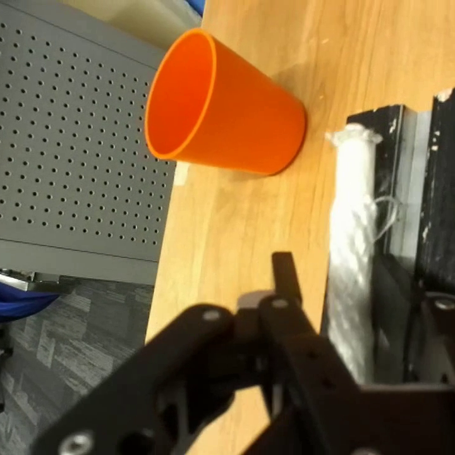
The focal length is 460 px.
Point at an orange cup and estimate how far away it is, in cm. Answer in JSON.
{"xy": [224, 122], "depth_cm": 25.7}
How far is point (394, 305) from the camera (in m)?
0.144
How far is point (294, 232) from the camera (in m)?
0.298
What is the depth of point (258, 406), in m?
0.295
